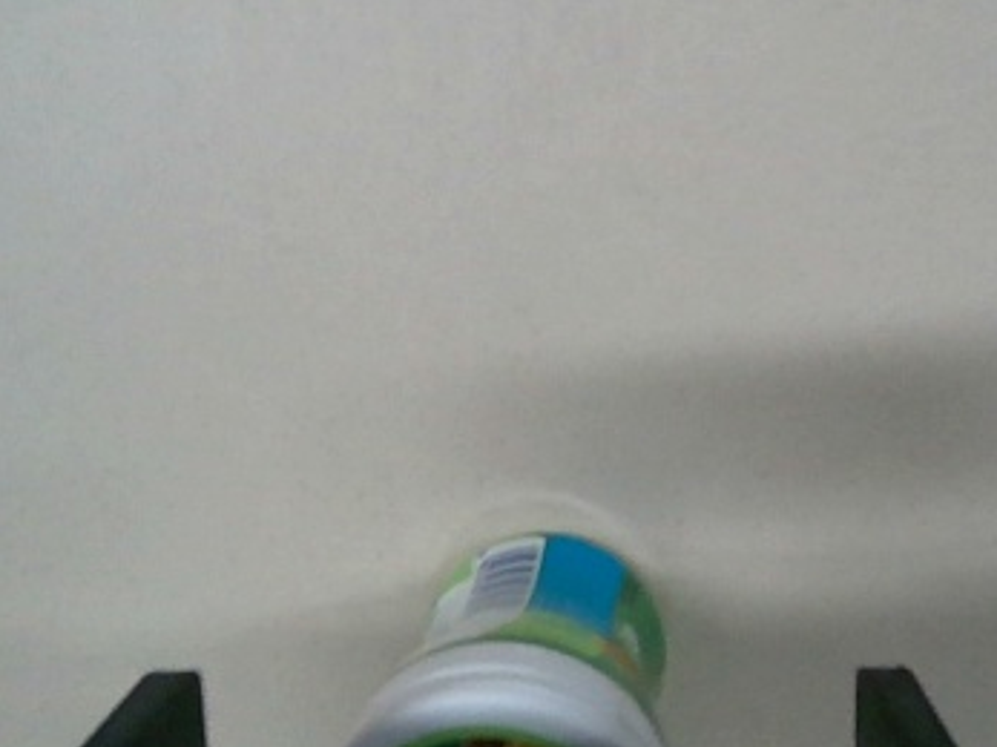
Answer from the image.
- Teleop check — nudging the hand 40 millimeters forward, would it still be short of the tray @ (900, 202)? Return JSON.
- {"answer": true}
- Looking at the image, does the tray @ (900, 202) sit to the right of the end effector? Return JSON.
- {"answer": true}
